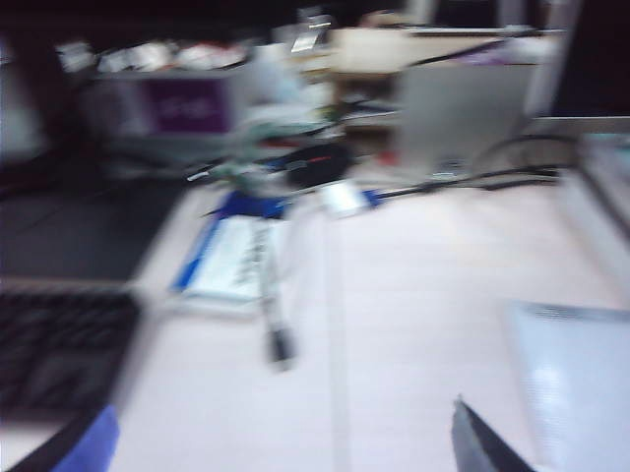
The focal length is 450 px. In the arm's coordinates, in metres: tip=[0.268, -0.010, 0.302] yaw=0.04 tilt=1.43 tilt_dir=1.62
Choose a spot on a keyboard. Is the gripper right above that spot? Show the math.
Keyboard: at (64, 338)
Going straight down, the gripper lands: below the image
Offset right in the image: about -0.239 m
Offset up in the image: about 0.217 m
Image right, in the arm's axes = (cos(yaw), sin(yaw)) = (cos(0.04), sin(0.04)) = (0.999, 0.040)
Image up, in the arm's axes = (-sin(yaw), cos(yaw)) = (-0.040, 0.999)
Move = offset right * image right + offset up * image up = -0.239 * (0.999, 0.040) + 0.217 * (-0.040, 0.999) = (-0.247, 0.207) m
New position = tip + move = (0.268, -0.010) + (-0.247, 0.207) = (0.021, 0.197) m
Distance to move = sqrt((-0.247)^2 + 0.207^2) = 0.322 m
Lined up (within 0.02 m)? 0.322 >= 0.02, so no
